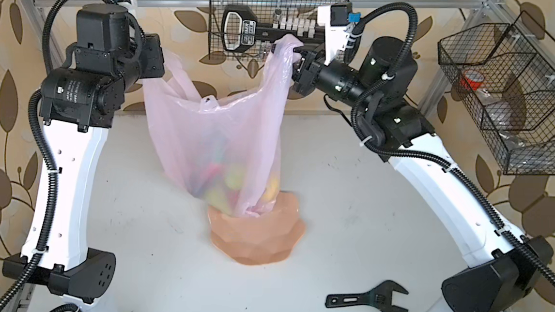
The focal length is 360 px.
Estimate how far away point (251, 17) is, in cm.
82.4
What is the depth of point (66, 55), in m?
0.46
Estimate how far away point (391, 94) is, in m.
0.52
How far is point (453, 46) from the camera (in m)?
0.87
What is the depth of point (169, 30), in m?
1.02
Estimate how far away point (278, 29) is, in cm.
84.2
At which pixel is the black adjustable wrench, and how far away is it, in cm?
(381, 295), 83.4 cm
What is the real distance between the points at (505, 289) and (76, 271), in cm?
51.5
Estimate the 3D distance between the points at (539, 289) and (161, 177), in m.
0.89
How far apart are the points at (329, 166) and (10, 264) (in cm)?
87.4
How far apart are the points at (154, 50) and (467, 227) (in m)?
0.51
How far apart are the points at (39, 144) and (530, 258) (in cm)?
58.5
